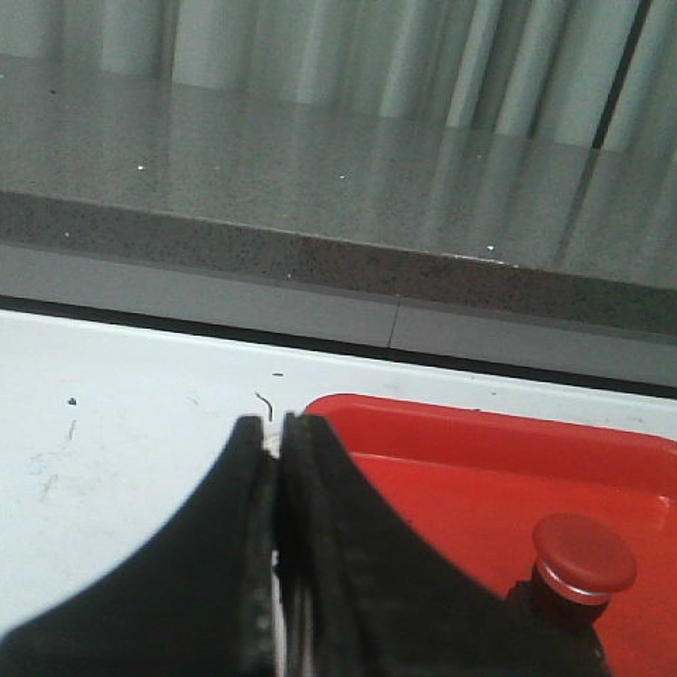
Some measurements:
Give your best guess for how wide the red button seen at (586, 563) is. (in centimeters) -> 3.5
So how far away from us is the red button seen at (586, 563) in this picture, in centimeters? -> 26.3
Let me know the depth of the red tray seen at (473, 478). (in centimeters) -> 42.8
